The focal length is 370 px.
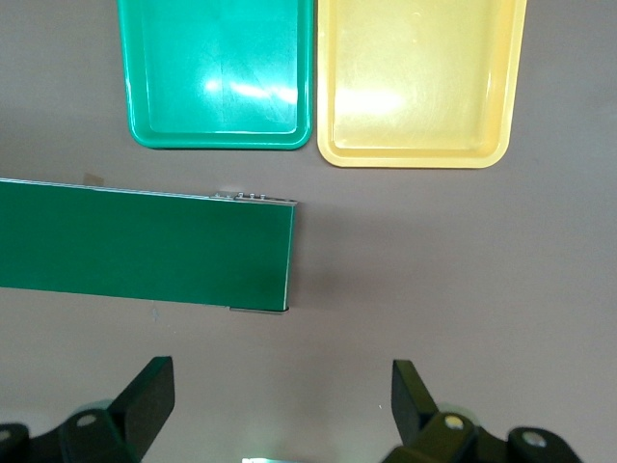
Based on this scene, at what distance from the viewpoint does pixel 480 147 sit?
53.2 centimetres

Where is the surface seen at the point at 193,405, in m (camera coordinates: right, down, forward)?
(-0.203, 0.298, 0.640)

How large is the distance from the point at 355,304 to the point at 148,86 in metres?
0.443

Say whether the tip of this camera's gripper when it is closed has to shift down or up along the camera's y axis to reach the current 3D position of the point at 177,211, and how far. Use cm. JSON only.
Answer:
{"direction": "up", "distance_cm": 8.8}

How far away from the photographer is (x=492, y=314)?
597mm

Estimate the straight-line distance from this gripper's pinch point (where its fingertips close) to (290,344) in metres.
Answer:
0.465

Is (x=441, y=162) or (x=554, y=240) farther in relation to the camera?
(x=554, y=240)

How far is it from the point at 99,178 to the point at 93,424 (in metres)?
0.532

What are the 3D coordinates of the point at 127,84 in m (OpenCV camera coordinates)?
(-0.247, -0.201, 0.499)

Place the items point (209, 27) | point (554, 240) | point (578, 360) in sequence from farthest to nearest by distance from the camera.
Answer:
point (578, 360)
point (554, 240)
point (209, 27)

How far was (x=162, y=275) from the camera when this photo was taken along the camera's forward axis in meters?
0.507

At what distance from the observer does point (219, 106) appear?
525mm

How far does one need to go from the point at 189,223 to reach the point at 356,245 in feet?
0.804

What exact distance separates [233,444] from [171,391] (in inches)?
23.74

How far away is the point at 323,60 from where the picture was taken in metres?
0.489

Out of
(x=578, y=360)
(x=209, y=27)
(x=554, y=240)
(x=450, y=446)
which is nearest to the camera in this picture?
(x=450, y=446)

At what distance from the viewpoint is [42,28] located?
1.656 feet

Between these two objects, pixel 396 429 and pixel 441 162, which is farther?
pixel 396 429

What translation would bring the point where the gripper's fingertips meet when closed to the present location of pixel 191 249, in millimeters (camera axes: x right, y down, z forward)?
(-150, -38, 337)

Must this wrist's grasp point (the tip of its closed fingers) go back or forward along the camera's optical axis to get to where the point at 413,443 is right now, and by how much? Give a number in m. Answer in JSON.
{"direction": "back", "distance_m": 0.067}

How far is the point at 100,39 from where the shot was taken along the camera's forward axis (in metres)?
0.507

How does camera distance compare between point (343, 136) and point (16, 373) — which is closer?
point (343, 136)

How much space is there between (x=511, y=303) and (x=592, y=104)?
1.025 feet

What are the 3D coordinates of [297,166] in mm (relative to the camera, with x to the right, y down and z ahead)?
(-20, -97, 545)

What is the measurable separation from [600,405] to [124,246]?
0.807 metres

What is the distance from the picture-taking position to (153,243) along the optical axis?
0.498m

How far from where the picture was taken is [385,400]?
2.084ft
